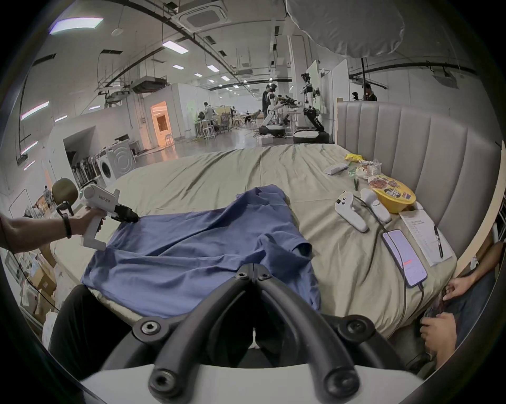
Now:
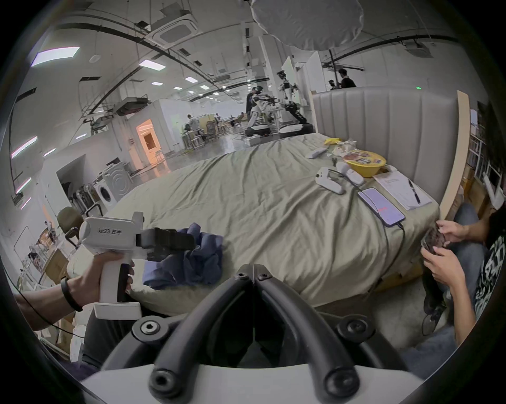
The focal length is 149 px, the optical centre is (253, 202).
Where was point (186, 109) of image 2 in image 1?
[204, 96]
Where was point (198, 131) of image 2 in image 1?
[212, 121]
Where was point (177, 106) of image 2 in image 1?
[195, 93]
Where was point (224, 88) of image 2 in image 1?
[244, 83]
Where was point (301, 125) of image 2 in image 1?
[317, 133]
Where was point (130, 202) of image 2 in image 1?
[123, 186]
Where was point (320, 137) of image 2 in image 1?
[340, 151]
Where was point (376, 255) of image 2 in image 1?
[389, 324]
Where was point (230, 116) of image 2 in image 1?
[247, 111]
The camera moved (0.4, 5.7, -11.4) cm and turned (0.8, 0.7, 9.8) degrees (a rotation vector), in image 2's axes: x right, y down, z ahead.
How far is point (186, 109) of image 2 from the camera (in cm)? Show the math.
Match in image 1: (204, 96)
Lens distortion: too large to triangulate
Estimated depth ≈ 611.1 cm
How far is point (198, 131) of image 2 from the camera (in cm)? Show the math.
Match in image 1: (212, 121)
Lens distortion: too large to triangulate
Estimated depth ≈ 559.9 cm
